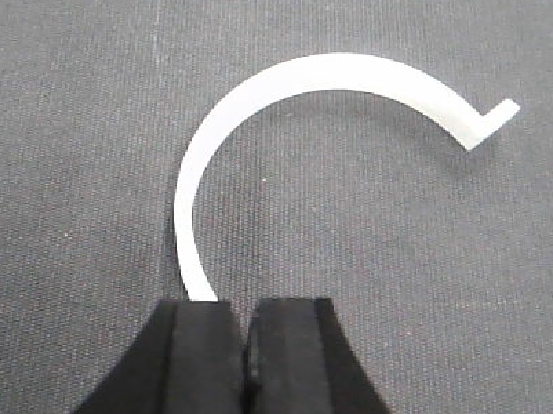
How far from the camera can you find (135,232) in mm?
316

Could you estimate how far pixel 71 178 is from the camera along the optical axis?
1.056 feet

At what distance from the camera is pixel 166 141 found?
13.12 inches

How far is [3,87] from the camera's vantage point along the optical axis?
333 millimetres

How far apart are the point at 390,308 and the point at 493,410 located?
0.189 ft

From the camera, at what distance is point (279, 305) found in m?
0.104

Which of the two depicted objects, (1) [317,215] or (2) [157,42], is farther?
(2) [157,42]

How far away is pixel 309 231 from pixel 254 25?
118 millimetres

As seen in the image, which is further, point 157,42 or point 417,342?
point 157,42

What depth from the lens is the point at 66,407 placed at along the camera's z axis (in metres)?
0.289

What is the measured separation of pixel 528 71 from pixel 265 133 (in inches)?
5.80

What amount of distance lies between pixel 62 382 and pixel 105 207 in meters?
0.079

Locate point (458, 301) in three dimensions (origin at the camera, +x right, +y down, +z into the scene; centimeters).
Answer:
(8.2, 4.2, 32.0)

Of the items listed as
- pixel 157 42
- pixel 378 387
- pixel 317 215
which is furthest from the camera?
pixel 157 42

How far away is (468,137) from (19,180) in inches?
8.60

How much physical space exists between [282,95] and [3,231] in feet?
0.493

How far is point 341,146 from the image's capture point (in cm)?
34.1

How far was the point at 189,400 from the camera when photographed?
0.084 meters

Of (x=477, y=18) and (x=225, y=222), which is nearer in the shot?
(x=225, y=222)

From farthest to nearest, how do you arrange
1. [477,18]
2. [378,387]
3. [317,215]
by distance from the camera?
[477,18] > [317,215] > [378,387]

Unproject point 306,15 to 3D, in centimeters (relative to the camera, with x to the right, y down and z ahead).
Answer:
(1.7, -10.4, 36.6)

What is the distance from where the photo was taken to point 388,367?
1.006 feet

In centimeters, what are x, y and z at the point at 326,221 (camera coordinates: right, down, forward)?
(2.3, 0.7, 32.7)
